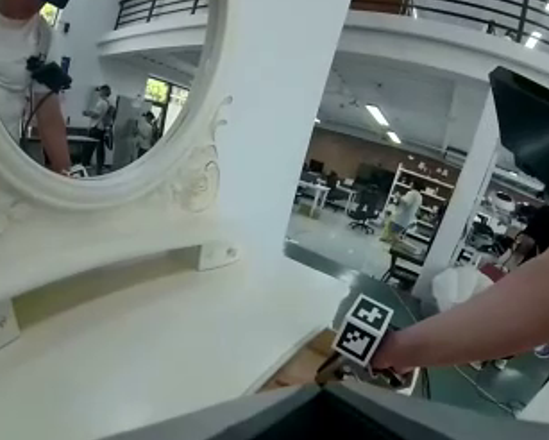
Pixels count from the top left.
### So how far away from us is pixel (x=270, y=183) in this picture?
102.4 centimetres

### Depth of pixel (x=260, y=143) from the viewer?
88.9 centimetres

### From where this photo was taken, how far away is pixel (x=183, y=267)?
64.8 centimetres

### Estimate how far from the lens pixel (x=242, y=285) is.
64.5 centimetres

